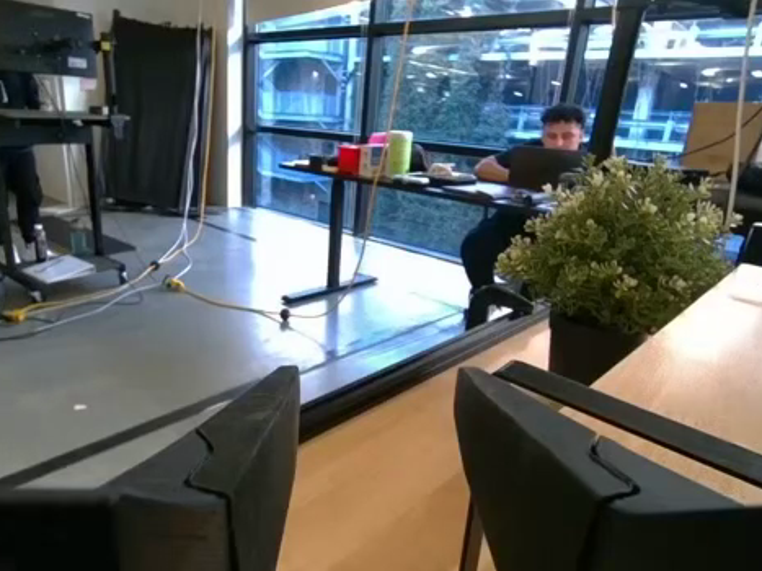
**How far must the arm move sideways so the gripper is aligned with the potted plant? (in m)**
right 0.233 m

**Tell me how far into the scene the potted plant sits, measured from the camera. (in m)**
~0.448 m

